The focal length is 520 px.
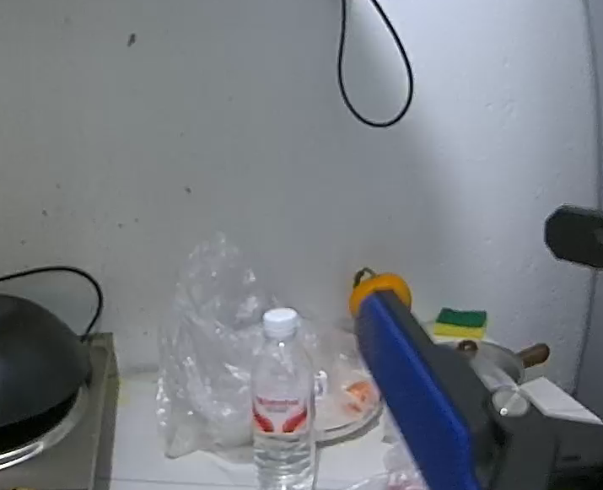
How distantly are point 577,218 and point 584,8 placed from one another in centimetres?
99.6

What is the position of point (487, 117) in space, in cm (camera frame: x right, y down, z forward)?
(34.4, -21.0, 87.2)

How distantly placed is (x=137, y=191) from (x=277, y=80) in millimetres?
276

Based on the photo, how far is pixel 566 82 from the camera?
0.905 metres

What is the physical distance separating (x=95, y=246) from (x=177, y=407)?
12.22 inches

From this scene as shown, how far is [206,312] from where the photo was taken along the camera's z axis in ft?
1.904

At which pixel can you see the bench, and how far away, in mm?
[171,489], 551 mm

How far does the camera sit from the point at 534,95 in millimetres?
890

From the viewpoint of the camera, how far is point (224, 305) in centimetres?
64.3

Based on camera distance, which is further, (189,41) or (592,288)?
(592,288)

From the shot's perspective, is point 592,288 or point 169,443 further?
point 592,288

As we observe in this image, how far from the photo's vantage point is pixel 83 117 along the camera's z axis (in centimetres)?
70.3

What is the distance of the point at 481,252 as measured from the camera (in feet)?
3.062

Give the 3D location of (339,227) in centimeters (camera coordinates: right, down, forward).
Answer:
(6.2, -2.8, 84.7)

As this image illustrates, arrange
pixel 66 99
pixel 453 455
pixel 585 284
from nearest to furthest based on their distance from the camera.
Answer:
1. pixel 453 455
2. pixel 66 99
3. pixel 585 284

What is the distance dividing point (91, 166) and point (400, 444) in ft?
1.891

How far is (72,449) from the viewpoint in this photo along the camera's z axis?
49.3 centimetres

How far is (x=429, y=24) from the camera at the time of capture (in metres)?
0.804
